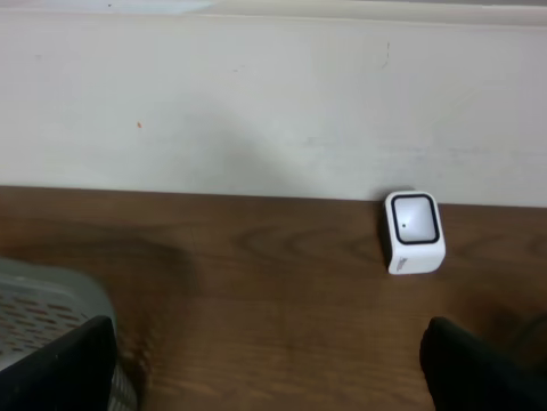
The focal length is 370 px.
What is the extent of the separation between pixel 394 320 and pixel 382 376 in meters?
0.090

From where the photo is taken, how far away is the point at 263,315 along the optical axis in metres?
0.593

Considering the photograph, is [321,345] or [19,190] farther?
[19,190]

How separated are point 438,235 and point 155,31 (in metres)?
0.520

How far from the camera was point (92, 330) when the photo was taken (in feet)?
0.277

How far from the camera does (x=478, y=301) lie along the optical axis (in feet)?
2.030

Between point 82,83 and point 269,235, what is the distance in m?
0.389

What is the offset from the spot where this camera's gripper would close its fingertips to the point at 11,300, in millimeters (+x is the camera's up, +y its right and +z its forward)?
(-53, -236, 235)

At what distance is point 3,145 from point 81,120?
7.21 inches

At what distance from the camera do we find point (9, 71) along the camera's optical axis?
0.522 meters

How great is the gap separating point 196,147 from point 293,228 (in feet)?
0.750

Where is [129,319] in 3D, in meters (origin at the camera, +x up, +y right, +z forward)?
(-0.181, -0.230, 0.583)

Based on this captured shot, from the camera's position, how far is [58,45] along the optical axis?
48.4 centimetres

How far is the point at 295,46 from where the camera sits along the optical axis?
474 millimetres

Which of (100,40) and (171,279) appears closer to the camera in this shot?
(100,40)

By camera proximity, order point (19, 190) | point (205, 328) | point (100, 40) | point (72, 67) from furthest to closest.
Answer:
1. point (19, 190)
2. point (205, 328)
3. point (72, 67)
4. point (100, 40)

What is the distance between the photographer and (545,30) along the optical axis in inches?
17.46

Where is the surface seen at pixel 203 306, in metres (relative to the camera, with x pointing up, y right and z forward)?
(-0.164, -0.114, 0.599)

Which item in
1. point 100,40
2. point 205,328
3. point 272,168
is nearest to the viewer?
point 100,40

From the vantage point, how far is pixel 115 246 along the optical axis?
662 millimetres

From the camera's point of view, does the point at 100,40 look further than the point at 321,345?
No

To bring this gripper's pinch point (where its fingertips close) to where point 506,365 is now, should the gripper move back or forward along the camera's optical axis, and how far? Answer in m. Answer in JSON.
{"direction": "back", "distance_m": 0.027}

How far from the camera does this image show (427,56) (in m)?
0.477

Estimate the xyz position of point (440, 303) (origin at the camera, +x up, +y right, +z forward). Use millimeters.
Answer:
(-161, 276, 615)

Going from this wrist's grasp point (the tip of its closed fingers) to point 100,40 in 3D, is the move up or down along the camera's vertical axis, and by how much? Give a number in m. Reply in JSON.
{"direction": "up", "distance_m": 0.249}

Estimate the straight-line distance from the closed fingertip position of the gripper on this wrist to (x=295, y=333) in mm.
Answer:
511

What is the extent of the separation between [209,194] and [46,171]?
0.317 metres
